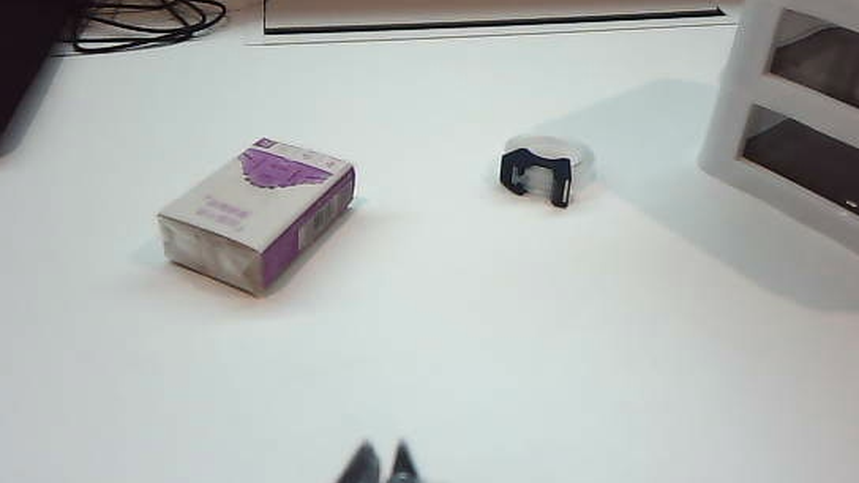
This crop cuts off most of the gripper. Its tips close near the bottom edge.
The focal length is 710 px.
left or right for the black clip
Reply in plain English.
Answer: The lateral correction needed for the black clip is to the right.
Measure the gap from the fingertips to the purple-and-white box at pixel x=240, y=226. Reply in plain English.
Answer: The purple-and-white box sits 22.4cm from the gripper's fingertips.
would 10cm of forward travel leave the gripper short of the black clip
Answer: Yes.
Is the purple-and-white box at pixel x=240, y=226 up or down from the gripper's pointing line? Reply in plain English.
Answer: For pointing at the purple-and-white box at pixel x=240, y=226, the required vertical shift in the gripper's own frame is down.
